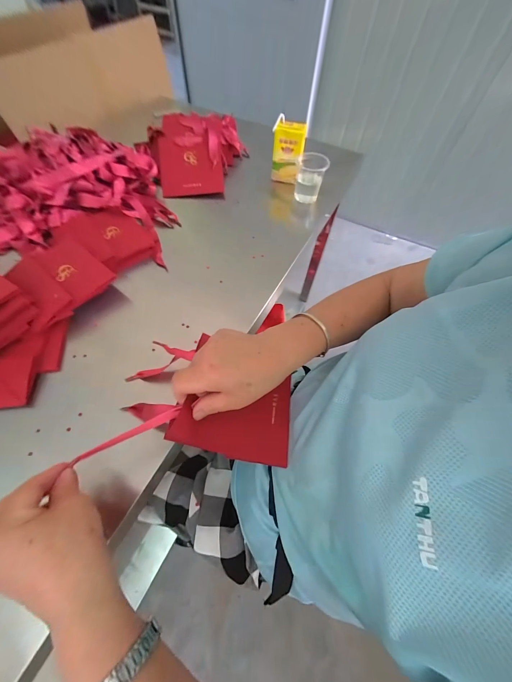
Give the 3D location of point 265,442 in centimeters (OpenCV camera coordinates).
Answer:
(1.2, 11.9, 30.7)

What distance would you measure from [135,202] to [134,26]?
67.0cm

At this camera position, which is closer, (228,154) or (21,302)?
(21,302)

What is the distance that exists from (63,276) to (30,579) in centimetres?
39.6

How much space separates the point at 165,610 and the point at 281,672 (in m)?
0.391

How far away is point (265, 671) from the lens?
30.58 inches

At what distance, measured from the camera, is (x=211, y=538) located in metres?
0.387

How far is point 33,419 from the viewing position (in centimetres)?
34.6

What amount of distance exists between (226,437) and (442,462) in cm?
20.8

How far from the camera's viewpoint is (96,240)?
0.468 metres

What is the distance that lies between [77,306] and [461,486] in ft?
1.609

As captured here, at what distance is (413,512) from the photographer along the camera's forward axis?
155mm

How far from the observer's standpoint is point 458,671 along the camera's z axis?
121 millimetres

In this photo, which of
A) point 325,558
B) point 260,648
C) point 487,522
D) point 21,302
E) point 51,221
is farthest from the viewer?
point 260,648

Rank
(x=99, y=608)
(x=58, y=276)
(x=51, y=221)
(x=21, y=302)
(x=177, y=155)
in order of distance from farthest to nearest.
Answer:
(x=177, y=155) > (x=51, y=221) > (x=58, y=276) > (x=21, y=302) > (x=99, y=608)

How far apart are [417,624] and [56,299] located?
0.504m

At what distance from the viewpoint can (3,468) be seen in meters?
0.312

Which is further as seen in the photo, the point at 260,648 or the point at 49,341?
the point at 260,648

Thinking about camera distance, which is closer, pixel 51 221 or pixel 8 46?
pixel 51 221

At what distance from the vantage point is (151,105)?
0.900 meters

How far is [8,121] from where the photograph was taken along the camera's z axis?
0.664 meters

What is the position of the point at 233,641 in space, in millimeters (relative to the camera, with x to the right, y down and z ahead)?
(-69, 931, 810)

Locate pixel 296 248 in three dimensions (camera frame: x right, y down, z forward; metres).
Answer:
(0.102, -0.235, 0.665)
